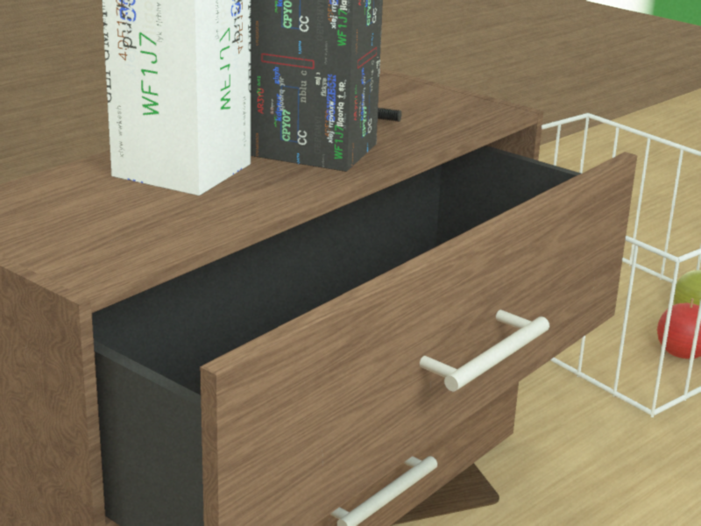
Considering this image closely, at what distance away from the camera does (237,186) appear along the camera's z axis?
0.838m

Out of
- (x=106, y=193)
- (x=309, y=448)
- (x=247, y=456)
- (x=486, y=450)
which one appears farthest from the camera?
(x=486, y=450)

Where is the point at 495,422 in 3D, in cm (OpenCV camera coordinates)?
(13.3, 14.5, 109.6)

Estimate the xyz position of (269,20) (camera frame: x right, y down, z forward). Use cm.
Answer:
(-5.7, -17.1, 84.4)

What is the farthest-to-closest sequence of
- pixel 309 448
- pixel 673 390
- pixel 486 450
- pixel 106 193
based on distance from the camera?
pixel 673 390 > pixel 486 450 > pixel 106 193 > pixel 309 448

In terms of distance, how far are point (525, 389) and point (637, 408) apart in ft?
0.370

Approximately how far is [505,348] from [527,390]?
43.8 cm

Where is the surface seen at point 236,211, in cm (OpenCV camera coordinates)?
(-7.6, -3.4, 79.7)

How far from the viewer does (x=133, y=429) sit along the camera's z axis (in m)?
0.699

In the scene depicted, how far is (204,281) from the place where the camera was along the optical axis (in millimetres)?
875

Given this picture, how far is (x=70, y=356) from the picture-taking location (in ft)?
2.268

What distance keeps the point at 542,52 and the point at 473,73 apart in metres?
0.474

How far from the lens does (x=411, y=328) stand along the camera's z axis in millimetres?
766

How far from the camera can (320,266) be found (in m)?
0.979

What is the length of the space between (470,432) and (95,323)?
1.297 feet

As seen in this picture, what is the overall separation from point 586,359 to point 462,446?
0.283m

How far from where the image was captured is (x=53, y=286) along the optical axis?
688mm

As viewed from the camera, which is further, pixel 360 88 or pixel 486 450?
pixel 486 450

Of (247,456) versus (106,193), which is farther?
(106,193)

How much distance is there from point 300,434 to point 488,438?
423mm

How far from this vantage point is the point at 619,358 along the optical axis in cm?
120.3

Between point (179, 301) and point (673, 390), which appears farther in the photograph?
point (673, 390)

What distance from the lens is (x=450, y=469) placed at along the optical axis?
41.53 inches
